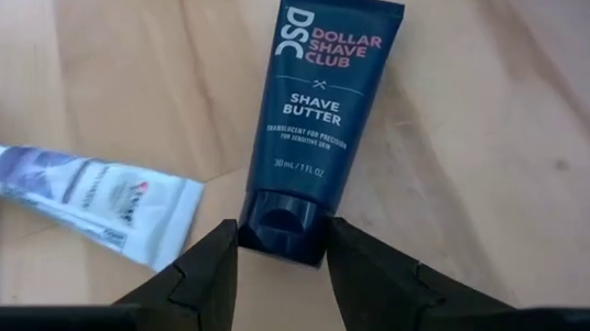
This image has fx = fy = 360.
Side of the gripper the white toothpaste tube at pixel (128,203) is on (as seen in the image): left
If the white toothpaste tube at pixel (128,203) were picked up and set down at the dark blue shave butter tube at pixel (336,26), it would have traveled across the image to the right.
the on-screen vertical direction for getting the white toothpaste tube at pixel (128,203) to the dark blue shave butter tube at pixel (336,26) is up
